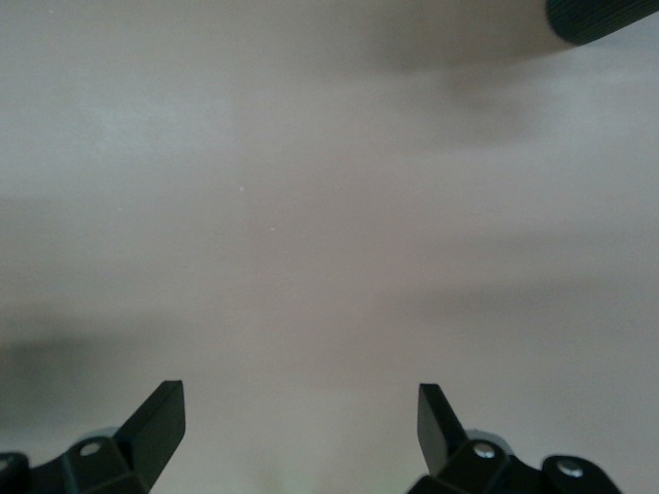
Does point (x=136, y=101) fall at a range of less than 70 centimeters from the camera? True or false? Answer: True.
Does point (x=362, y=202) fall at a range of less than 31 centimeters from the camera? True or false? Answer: False.
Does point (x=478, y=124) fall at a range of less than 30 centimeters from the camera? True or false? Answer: False.
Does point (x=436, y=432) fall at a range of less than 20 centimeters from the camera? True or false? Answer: True.
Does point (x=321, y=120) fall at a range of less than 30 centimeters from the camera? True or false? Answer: False.
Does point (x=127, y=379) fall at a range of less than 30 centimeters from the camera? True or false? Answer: False.
